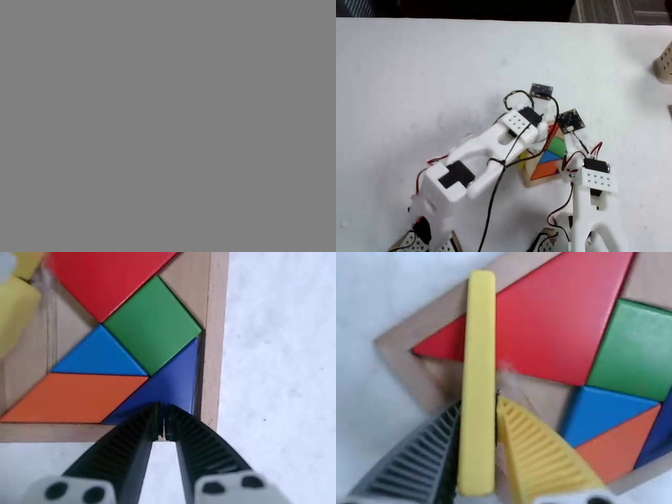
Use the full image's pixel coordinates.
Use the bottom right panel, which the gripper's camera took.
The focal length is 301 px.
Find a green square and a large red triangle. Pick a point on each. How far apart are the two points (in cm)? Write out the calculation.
Green square: at (644, 349), depth ≈ 11.3 cm
Large red triangle: at (550, 320), depth ≈ 11.0 cm
Offset in the image plane ≈ 3.7 cm
Depth offset = 11.3 - 11.0 = 0.3 cm
Distance = sqrt(offset in the image plane^2 + depth offset^2) = sqrt(3.7^2 + 0.3^2) = 3.7 cm
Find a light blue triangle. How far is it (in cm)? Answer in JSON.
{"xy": [603, 410], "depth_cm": 12.2}
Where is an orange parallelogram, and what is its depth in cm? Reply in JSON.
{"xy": [618, 450], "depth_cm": 12.9}
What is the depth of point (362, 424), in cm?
13.3
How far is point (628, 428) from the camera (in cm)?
12.6
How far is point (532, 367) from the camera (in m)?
0.115
